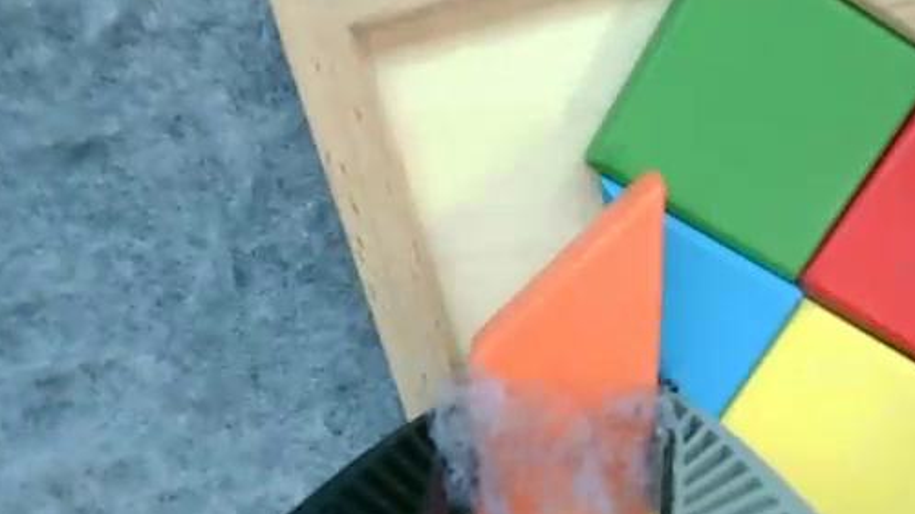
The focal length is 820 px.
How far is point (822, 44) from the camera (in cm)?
11.4
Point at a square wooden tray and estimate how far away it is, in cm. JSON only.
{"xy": [463, 48], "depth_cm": 12.2}
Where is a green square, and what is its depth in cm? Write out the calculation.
Pixel: (765, 97)
Endpoints: (652, 41), (866, 172)
Size in pixels = sqrt((866 - 652)^2 + (172 - 41)^2) = 251 px
Physical size ≈ 3.6 cm
Depth = focal length * physical size / size in pixels = 820 * 3.6 / 251 = 11.8 cm
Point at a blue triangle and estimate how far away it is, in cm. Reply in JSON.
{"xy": [729, 308], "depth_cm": 12.5}
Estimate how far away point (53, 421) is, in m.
0.142
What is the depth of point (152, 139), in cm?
12.8
